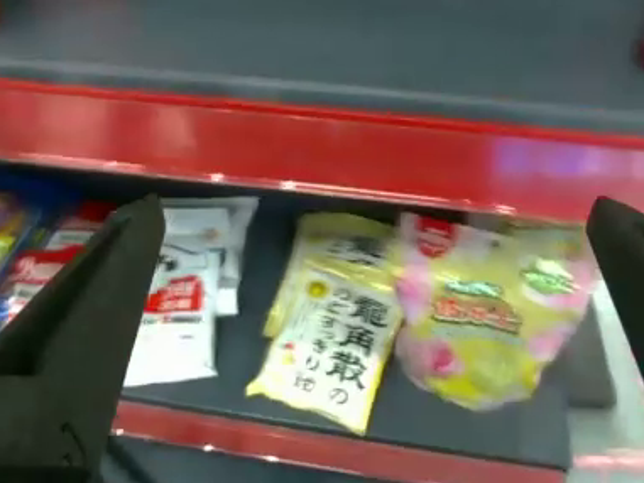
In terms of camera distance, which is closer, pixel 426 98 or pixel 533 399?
pixel 426 98

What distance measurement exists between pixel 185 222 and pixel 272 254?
0.378ft

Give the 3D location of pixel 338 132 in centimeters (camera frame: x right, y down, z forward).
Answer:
(0.7, -4.9, 24.8)

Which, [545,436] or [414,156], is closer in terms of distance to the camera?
[414,156]

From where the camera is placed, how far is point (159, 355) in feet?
1.998

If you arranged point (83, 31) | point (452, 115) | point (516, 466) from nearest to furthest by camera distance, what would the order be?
point (452, 115), point (83, 31), point (516, 466)

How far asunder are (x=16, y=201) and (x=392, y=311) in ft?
1.702

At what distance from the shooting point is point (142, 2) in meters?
0.311

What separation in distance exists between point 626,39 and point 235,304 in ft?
1.588

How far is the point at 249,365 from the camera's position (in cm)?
61.4

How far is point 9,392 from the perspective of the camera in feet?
0.245

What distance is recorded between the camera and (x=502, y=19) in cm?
28.8

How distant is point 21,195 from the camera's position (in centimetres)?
75.1

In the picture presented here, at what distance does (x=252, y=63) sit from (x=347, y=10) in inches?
2.75

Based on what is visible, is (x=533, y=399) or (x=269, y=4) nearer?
(x=269, y=4)

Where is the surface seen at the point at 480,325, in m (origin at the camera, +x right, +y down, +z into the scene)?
(0.144, 0.076, 0.504)

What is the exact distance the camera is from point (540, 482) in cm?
54.5

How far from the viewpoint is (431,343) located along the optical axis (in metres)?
0.535

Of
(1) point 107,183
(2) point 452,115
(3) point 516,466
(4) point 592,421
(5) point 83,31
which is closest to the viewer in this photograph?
(2) point 452,115

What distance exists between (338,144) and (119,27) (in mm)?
140

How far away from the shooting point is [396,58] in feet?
0.868

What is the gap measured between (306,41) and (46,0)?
0.161 m

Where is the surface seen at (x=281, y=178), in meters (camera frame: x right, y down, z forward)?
(-0.019, -0.030, 0.263)
